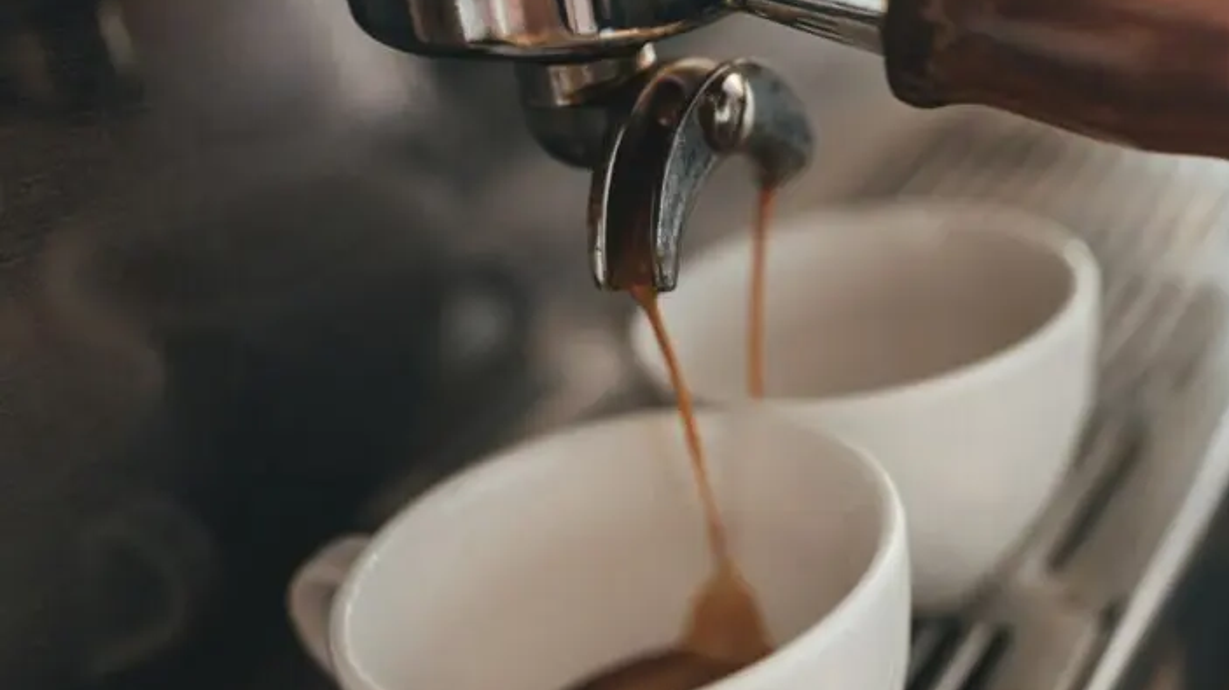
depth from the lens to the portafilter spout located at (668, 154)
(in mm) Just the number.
378
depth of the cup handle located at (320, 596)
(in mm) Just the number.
417
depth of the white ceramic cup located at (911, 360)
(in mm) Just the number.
517
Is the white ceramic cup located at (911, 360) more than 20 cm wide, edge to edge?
No.
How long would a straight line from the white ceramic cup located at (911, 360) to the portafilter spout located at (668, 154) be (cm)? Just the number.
14.8
